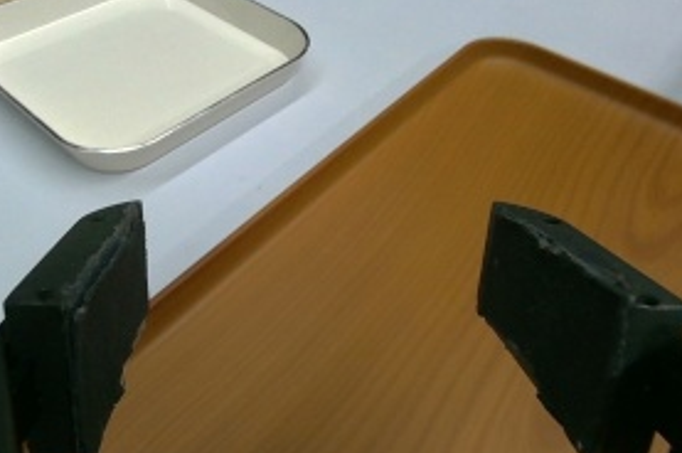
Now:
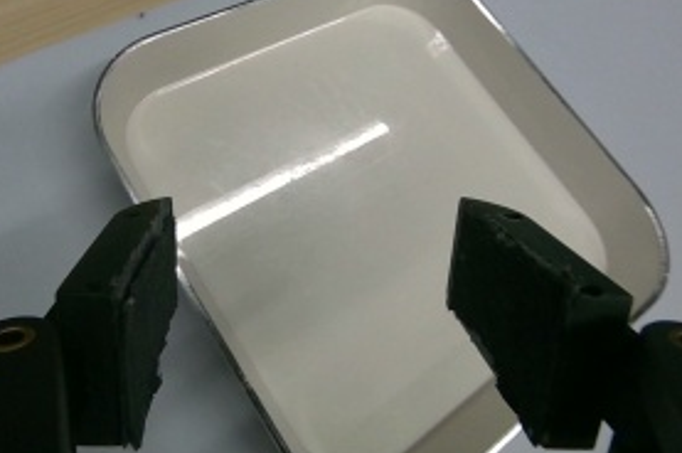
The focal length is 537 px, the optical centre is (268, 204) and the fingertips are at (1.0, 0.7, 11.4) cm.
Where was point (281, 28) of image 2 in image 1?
[74, 6]
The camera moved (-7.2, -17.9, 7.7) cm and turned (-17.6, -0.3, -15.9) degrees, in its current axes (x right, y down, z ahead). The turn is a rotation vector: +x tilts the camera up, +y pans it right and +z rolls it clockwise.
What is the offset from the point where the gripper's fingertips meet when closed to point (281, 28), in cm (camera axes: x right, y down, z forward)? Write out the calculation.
Match in image 1: (74, 6)
Lens distortion: small
With the camera's turn undone = (74, 6) rotated by (17.6, 0.3, 15.9) degrees = (138, -270)
Disparity in y = -270 - 28 = -298 px
Pixels from centre = -270 - 204 = -474 px
Depth = (focal length × move down - pixels from centre × move ahead) / disparity = (537 × (-17.9) - (-474) × 7.7) / (-298) = (-9612.3 - (-3649.8)) / (-298) = -5962.5 / (-298) = 20.0 cm
Right of the camera = (x - centre x) × depth / focal length = (281 - 268) × 20.0 / 537 = 0.5 cm
Down from the camera = (y - centre y) × depth / focal length = (28 - 204) × 20.0 / 537 = -6.6 cm
From the fingertips = (right, down, depth) - fingertips = (0.5, -6.6, 20.0) - (1.0, 0.7, 11.4) = (-0.5, -7.3, 8.6) cm
Between the fingers? no
